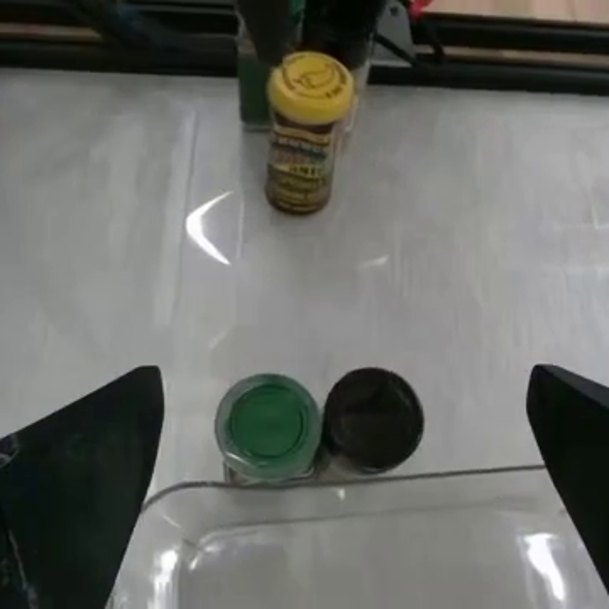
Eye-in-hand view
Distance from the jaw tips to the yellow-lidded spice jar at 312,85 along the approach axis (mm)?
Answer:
The yellow-lidded spice jar at 312,85 is 242 mm ahead.
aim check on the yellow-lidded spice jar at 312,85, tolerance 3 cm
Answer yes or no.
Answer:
no
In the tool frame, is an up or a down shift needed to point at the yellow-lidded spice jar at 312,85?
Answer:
Move up.
